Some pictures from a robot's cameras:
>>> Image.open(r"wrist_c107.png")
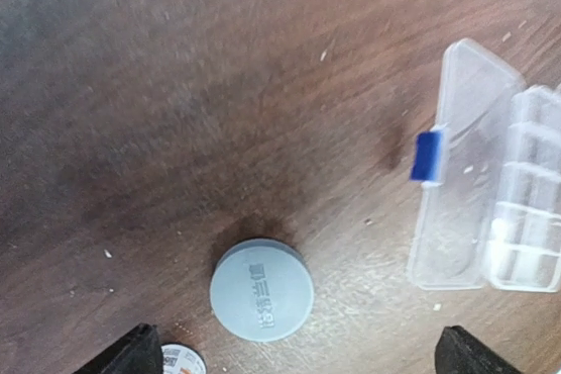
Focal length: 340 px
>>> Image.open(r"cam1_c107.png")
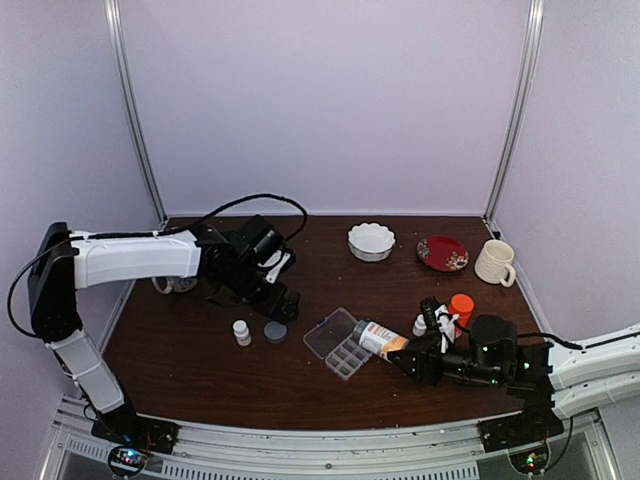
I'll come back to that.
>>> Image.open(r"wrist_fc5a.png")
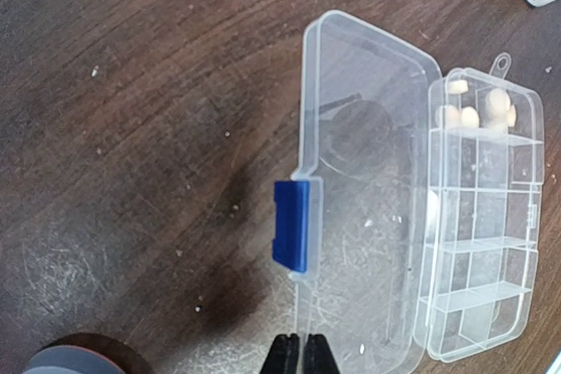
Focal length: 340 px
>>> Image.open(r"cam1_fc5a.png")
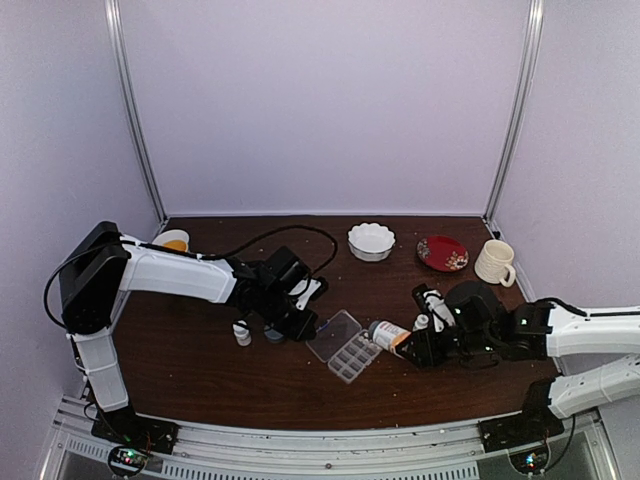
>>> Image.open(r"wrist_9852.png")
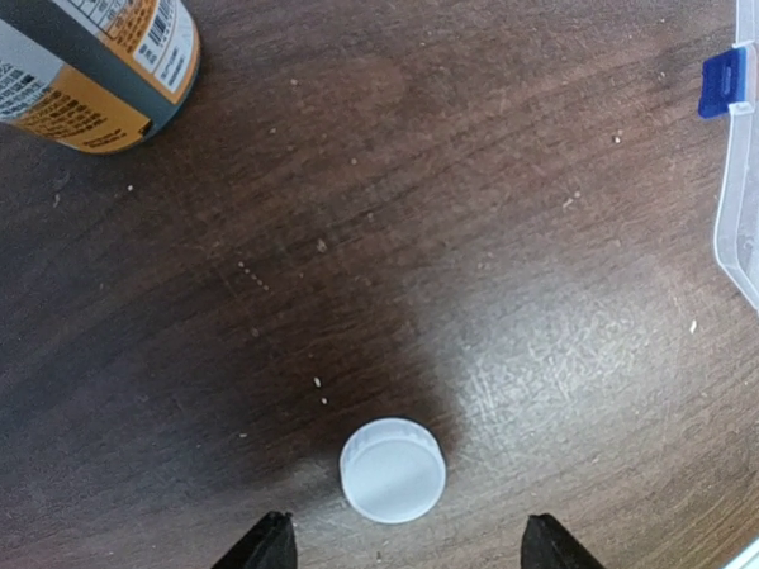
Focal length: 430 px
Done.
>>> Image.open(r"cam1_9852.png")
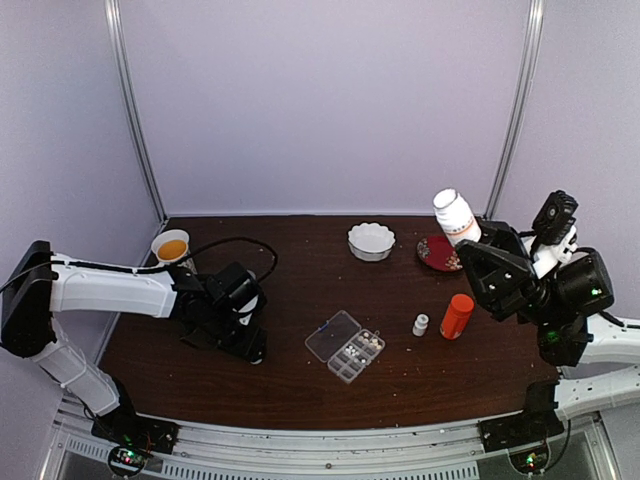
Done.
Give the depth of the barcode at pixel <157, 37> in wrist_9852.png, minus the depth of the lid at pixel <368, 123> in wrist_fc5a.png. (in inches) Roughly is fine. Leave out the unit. -2
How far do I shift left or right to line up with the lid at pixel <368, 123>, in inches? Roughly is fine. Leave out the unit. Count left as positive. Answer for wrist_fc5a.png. -1
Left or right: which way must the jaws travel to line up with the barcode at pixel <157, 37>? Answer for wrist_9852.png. left
